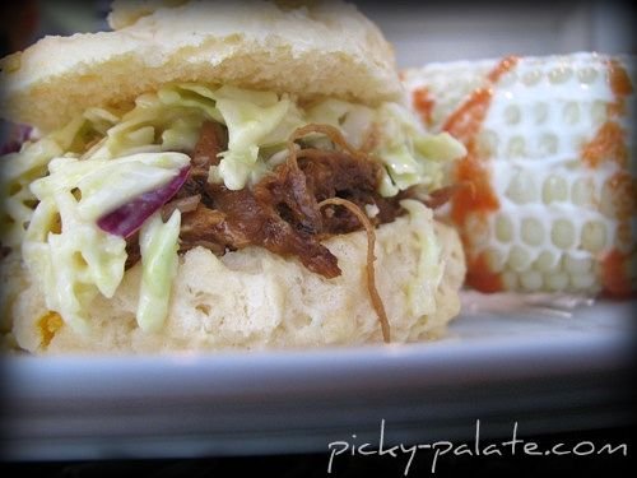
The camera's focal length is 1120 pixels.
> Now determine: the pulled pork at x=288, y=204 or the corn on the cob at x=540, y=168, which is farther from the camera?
the corn on the cob
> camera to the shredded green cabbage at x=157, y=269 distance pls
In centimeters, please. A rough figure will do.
roughly 18 cm
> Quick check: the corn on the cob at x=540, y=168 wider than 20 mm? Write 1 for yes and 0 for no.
1
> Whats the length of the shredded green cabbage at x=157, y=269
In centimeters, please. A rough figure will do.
roughly 2 cm
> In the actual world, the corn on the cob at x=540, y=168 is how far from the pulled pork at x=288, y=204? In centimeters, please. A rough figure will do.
roughly 8 cm
